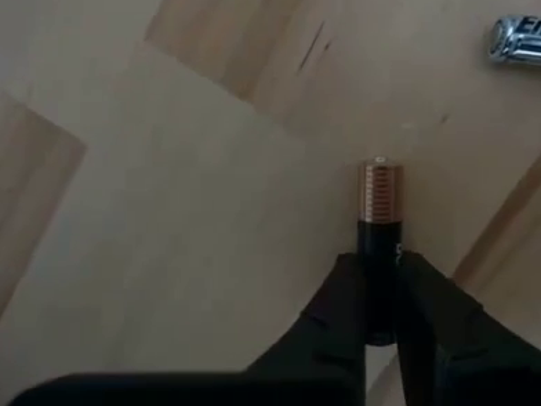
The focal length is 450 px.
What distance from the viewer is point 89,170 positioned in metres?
0.115

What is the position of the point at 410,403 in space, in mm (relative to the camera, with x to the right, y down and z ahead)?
(26, 37, 79)

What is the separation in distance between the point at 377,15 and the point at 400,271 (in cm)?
5.6

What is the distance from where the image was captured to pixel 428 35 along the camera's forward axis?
94mm

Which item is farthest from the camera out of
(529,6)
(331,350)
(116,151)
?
(116,151)

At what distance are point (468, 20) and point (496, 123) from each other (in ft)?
0.077

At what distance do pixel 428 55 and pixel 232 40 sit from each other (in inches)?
1.73

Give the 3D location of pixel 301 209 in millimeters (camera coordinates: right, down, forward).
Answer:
(8, 1, 107)

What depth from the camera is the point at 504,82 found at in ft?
0.304

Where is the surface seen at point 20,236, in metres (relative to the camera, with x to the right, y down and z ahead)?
(-0.063, 0.009, 0.122)

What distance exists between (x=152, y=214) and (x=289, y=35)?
5.4cm

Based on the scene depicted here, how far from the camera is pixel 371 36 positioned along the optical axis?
0.096 meters

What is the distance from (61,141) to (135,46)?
0.098 ft

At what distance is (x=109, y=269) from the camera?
12.0 centimetres

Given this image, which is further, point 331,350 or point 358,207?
point 358,207

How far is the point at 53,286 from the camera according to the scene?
12.3 centimetres

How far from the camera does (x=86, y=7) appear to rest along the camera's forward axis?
10.6cm

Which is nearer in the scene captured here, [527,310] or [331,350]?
[331,350]

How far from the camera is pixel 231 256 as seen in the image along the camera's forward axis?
0.370ft

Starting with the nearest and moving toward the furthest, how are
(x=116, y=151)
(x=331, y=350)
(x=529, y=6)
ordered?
1. (x=331, y=350)
2. (x=529, y=6)
3. (x=116, y=151)

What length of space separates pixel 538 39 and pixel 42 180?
118mm

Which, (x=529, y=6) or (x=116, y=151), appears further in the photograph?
(x=116, y=151)

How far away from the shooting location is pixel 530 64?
8.7 cm
